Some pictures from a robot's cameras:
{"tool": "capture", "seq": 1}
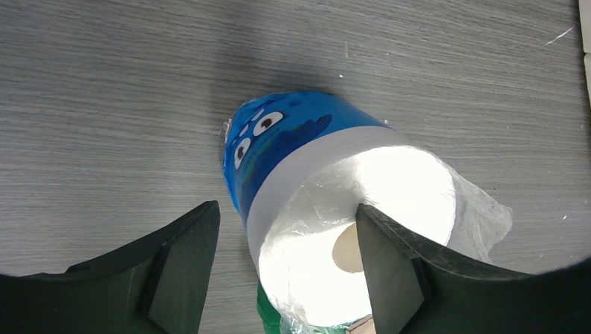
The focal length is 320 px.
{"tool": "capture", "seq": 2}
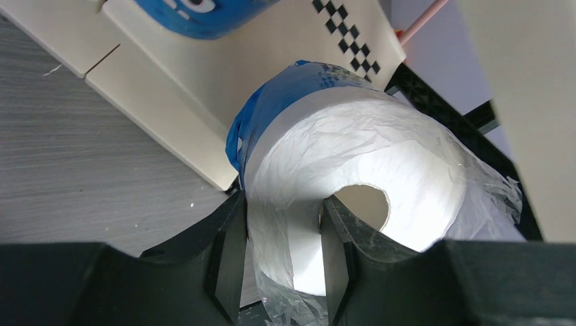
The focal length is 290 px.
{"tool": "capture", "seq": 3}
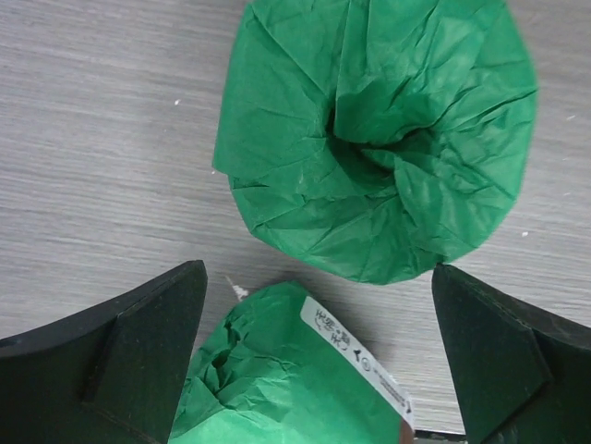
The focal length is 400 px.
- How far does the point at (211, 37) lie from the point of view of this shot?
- Measured from the camera, the point at (211, 37) is 0.229 meters away.
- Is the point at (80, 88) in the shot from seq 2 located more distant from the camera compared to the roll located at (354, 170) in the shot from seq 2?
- Yes
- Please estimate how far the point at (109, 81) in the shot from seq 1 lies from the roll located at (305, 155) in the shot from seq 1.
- In the real scene, the point at (109, 81) in the shot from seq 1 and the roll located at (305, 155) in the shot from seq 1 are separated by 0.131 meters, point to point.
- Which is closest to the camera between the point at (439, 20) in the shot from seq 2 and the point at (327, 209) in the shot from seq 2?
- In the depth comparison of the point at (439, 20) in the shot from seq 2 and the point at (327, 209) in the shot from seq 2, the closer one is the point at (327, 209) in the shot from seq 2.
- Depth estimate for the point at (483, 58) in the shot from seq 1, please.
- The photo places the point at (483, 58) in the shot from seq 1 at a depth of 0.250 meters.
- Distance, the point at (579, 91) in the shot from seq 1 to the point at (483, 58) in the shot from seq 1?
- The real-world distance between the point at (579, 91) in the shot from seq 1 and the point at (483, 58) in the shot from seq 1 is approximately 0.125 meters.
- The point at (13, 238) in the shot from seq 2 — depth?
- The estimated depth of the point at (13, 238) in the shot from seq 2 from the camera is 0.329 meters.
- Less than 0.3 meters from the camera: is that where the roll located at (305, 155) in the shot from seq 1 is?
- Yes
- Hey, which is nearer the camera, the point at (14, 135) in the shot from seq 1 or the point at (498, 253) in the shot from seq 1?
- When the point at (14, 135) in the shot from seq 1 and the point at (498, 253) in the shot from seq 1 are compared by distance to the camera, the closer is the point at (14, 135) in the shot from seq 1.
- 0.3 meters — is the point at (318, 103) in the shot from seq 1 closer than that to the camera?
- Yes
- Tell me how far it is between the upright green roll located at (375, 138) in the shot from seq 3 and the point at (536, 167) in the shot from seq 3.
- distance from the upright green roll located at (375, 138) in the shot from seq 3 to the point at (536, 167) in the shot from seq 3 is roughly 0.164 meters
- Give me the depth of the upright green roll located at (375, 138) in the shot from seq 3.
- Looking through the camera, the upright green roll located at (375, 138) in the shot from seq 3 is about 0.140 meters away.
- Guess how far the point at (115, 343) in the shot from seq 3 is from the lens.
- The camera sees the point at (115, 343) in the shot from seq 3 at a depth of 0.088 meters.
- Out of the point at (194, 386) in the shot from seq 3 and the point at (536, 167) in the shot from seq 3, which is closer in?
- Of the point at (194, 386) in the shot from seq 3 and the point at (536, 167) in the shot from seq 3, the lower depth value goes to the point at (194, 386) in the shot from seq 3.
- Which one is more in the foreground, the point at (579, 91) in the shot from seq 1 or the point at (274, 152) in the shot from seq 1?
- Between the point at (274, 152) in the shot from seq 1 and the point at (579, 91) in the shot from seq 1, the nearer to the camera turns out to be the point at (274, 152) in the shot from seq 1.
